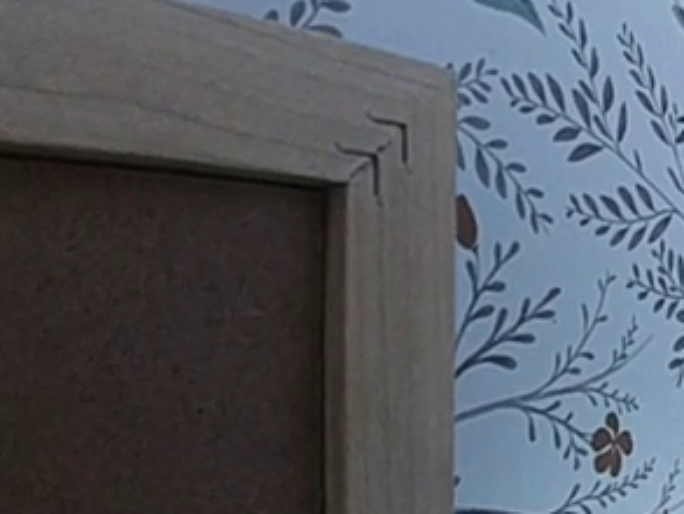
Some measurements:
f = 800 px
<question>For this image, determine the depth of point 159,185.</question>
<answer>About 8.5cm.</answer>
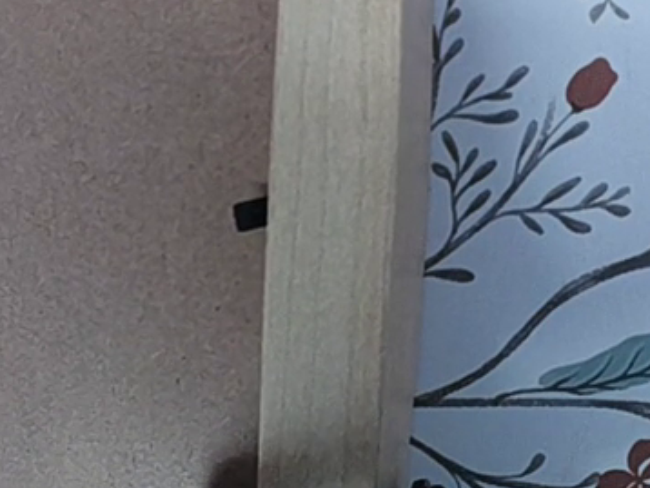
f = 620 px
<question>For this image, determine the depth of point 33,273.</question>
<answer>About 11.0cm.</answer>
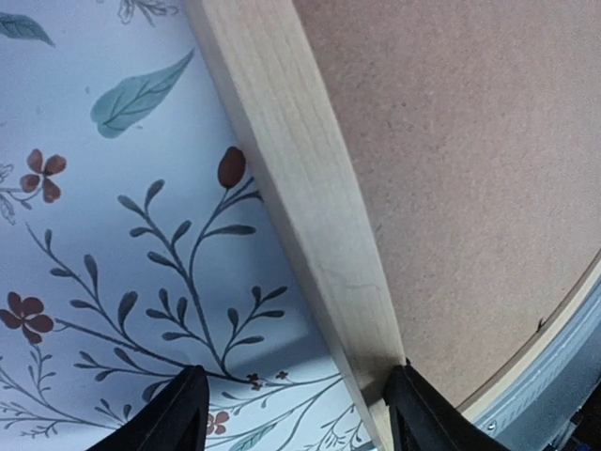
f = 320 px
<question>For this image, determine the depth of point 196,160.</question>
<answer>About 8.2cm.</answer>
